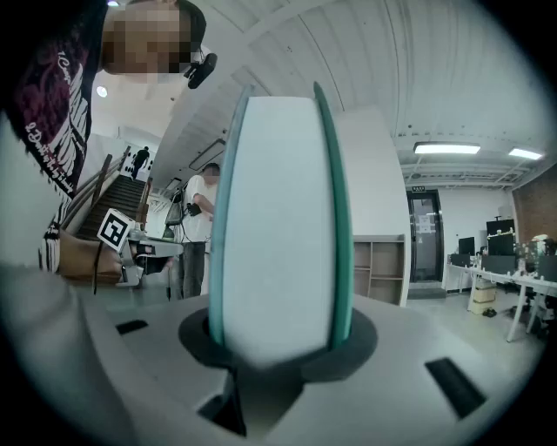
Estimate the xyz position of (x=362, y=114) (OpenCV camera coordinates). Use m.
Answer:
(1.006, -1.273, 1.152)

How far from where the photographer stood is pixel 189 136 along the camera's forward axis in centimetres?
179.6

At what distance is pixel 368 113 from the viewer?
3.640ft

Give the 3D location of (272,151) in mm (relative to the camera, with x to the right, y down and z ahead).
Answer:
(-3, -39, 68)

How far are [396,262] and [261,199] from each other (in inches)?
50.83

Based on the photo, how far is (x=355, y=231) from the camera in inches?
42.38

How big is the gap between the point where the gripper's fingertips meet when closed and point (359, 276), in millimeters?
1210

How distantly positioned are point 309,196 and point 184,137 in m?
2.802

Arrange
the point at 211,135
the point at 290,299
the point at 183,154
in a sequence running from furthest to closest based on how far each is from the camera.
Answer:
the point at 183,154 > the point at 211,135 > the point at 290,299

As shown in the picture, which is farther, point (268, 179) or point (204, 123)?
point (204, 123)

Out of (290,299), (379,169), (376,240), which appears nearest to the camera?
(290,299)

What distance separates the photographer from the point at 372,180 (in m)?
1.050

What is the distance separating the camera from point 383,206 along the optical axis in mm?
968

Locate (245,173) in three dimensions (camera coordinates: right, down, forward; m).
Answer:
(-0.017, -0.025, 0.067)

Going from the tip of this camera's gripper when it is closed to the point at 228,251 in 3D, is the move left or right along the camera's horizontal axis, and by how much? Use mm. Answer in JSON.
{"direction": "left", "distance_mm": 17}

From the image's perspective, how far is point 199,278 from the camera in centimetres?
119.4

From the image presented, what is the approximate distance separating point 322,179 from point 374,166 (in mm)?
1427

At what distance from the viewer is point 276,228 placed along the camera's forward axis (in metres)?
0.061

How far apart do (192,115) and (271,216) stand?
2.311 metres

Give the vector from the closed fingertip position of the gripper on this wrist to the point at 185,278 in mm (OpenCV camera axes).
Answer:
(-914, 517, 991)

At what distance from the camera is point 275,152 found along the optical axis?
6.8cm

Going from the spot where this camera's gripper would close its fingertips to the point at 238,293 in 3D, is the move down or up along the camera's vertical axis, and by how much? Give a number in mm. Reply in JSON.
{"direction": "up", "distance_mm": 18}

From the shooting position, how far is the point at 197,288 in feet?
3.798

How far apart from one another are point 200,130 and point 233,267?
8.351 ft

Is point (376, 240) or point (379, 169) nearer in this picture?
point (376, 240)

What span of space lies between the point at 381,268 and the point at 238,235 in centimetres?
127.5
